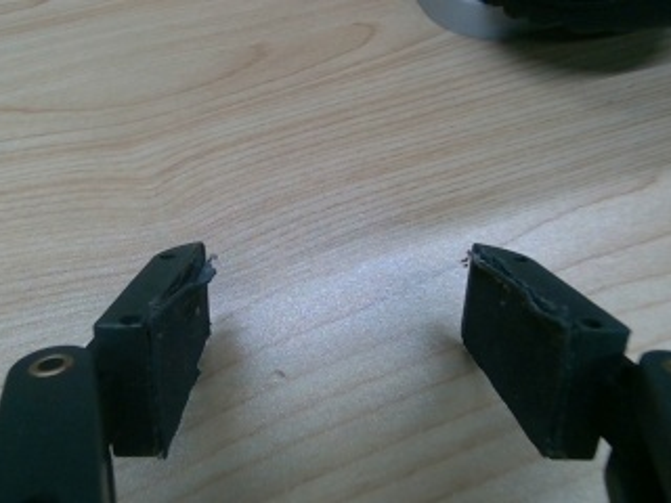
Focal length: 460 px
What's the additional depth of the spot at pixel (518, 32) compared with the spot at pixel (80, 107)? 2.7 cm
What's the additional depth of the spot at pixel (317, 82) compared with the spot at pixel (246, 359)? 4.9 cm
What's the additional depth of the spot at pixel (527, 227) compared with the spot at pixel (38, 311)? 2.2 cm
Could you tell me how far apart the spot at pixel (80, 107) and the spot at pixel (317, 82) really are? 8.0 cm
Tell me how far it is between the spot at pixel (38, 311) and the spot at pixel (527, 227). 13.2 cm
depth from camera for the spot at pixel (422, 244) 12.6 cm
